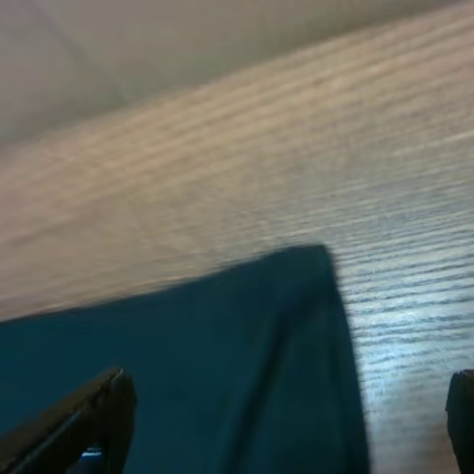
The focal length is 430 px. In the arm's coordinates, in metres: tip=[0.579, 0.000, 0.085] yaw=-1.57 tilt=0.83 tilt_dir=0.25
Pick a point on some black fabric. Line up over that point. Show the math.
Black fabric: pixel (231, 344)
Going straight down, the gripper lands at: (346, 396)
Gap right in the picture ~ -0.053 m
Gap up in the picture ~ 0.022 m
Picture right, in the arm's axes = (cos(yaw), sin(yaw)) = (cos(-1.57), sin(-1.57)) = (0.001, -1.000)
Picture up, in the arm's axes = (-sin(yaw), cos(yaw)) = (1.000, 0.001)
Move = gap right * picture right + gap up * picture up = -0.053 * (0.001, -1.000) + 0.022 * (1.000, 0.001) = (0.022, 0.053) m
Target = tip + move = (0.579, 0.000) + (0.022, 0.053) = (0.601, 0.053) m
Distance to move = sqrt(0.022**2 + 0.053**2) = 0.057 m
Lined up before moving (within 0.02 m)? 0.057 >= 0.02, so no
